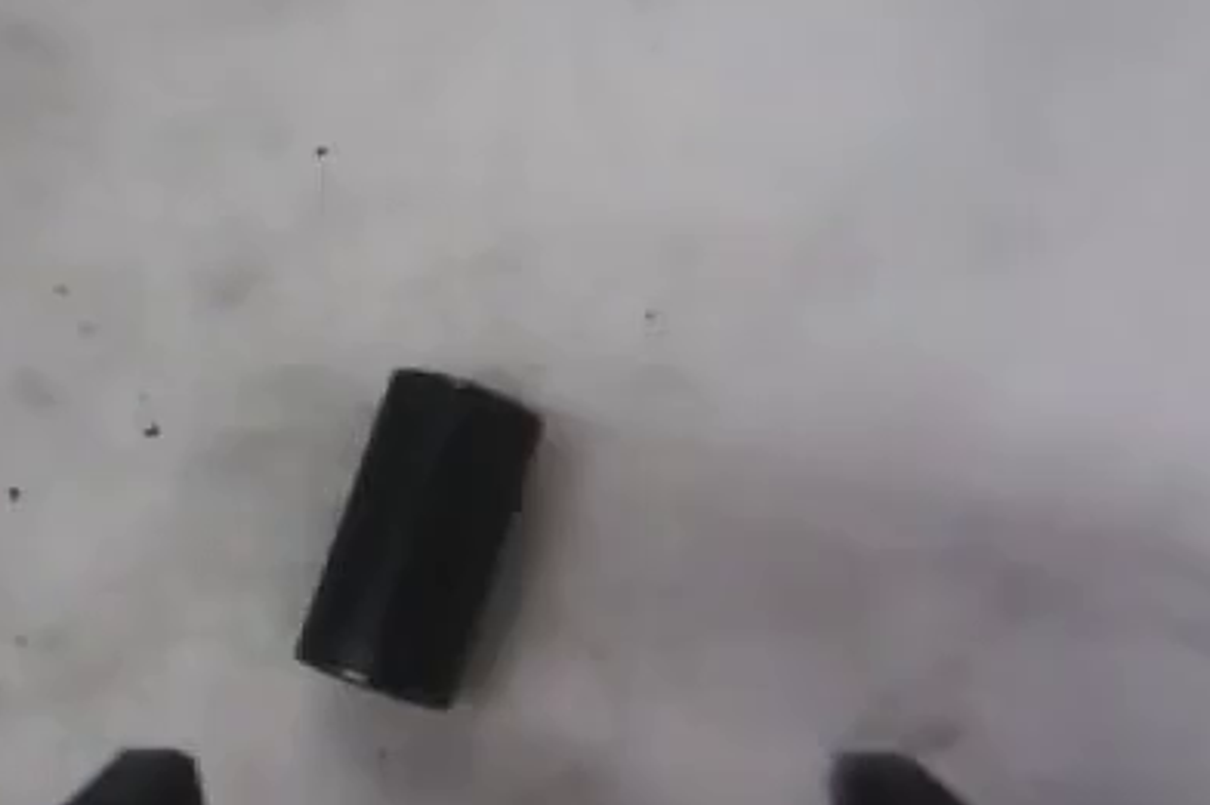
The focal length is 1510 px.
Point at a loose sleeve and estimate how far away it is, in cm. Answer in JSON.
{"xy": [418, 538], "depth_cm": 16.2}
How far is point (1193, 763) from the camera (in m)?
0.176
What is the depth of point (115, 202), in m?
0.184
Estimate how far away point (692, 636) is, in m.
0.176
